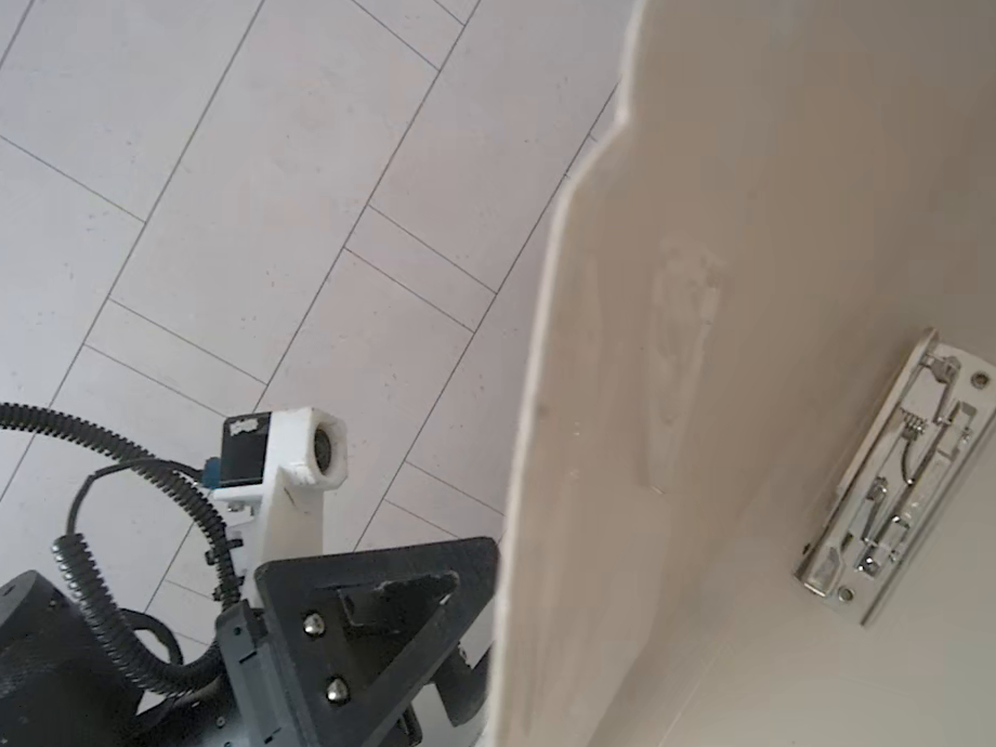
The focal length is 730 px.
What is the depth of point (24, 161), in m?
0.521
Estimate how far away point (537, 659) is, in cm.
11.7
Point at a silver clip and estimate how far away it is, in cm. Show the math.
Location: (907, 481)
Edge pixels: (833, 601), (971, 354)
Span in the image = sqrt((971 - 833)**2 + (601 - 354)**2) = 283 px
Actual span ~ 9.7 cm
Distance = focal length * actual span / span in the image = 730 * 9.7 / 283 = 25.0 cm
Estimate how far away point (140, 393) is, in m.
0.579
